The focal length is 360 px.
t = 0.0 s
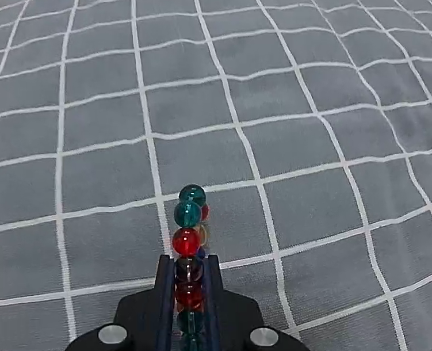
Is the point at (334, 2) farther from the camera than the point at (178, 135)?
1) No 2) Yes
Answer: 2)
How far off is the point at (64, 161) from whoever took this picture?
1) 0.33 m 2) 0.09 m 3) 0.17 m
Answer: 3)
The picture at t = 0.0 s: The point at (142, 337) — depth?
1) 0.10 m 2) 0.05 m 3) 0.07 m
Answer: 3)
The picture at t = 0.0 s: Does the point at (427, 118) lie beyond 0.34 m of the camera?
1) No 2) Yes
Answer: 1)
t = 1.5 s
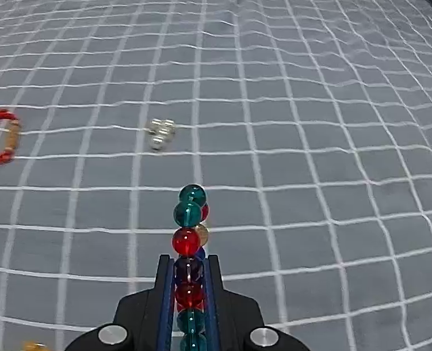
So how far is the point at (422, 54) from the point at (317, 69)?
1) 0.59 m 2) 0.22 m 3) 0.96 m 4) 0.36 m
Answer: 2)
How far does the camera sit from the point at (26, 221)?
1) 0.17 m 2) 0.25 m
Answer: 2)
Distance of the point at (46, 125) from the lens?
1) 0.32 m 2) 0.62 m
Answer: 1)
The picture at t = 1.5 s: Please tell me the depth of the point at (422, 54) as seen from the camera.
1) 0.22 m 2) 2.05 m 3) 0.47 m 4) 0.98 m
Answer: 3)
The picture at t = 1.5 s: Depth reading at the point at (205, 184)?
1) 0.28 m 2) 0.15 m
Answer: 1)
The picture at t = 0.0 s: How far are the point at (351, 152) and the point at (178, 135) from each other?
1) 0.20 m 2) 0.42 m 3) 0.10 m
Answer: 3)
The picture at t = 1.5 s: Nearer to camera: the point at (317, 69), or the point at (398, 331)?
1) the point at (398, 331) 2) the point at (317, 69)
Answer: 1)
